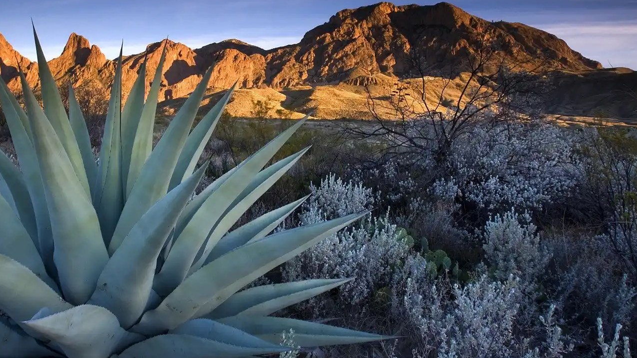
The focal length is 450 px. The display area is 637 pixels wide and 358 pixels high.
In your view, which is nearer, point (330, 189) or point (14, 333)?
point (14, 333)

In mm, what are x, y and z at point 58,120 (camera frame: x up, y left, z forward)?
(249, 1106, 1803)

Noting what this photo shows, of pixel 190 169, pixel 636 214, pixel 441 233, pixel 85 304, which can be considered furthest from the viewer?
pixel 441 233

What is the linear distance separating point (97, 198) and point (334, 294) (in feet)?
6.82

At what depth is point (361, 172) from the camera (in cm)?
687

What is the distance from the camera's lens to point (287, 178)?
21.2ft

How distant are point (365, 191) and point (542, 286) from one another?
2042 mm

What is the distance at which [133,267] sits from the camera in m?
1.36

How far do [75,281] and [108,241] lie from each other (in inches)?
10.7

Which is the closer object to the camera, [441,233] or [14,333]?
[14,333]

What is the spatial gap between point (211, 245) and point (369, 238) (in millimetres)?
2188

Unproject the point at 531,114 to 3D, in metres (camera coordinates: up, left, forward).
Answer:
(1.08, -3.49, 7.86)

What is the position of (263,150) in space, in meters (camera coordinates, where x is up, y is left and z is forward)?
(0.11, 0.22, 1.75)

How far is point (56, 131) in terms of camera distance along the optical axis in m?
1.80

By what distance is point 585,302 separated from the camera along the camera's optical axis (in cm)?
366

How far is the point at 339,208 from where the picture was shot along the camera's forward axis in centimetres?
483

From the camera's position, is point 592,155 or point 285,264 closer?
point 285,264

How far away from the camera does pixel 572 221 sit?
597 centimetres

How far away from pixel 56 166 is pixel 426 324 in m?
2.03

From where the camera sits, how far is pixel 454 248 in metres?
4.68

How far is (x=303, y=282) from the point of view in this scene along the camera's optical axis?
2134mm

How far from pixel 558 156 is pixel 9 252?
703 cm

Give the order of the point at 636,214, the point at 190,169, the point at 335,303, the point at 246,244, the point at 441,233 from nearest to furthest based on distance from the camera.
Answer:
the point at 246,244 → the point at 190,169 → the point at 335,303 → the point at 636,214 → the point at 441,233
